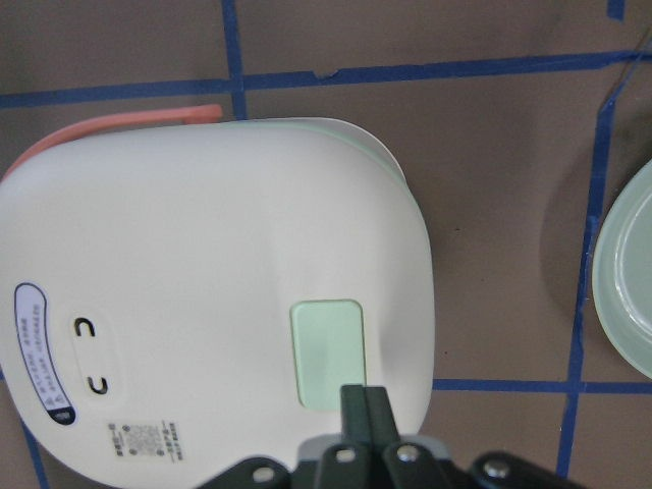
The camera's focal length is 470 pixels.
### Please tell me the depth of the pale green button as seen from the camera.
6.6 inches

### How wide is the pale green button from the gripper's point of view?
1.0 inches

